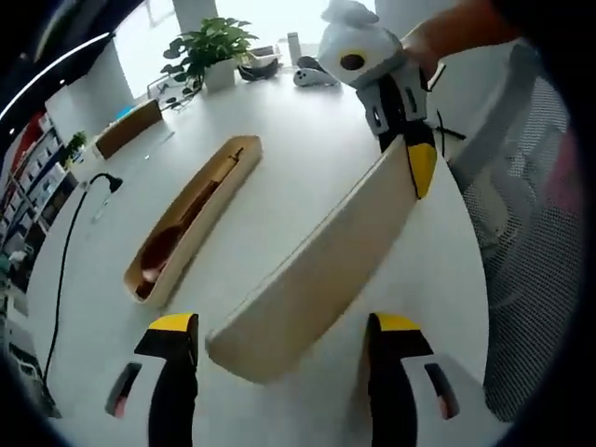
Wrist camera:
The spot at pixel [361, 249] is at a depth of 4.8 inches.
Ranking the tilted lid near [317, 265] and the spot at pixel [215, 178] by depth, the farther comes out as the spot at pixel [215, 178].
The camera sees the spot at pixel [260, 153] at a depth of 9.7 inches.
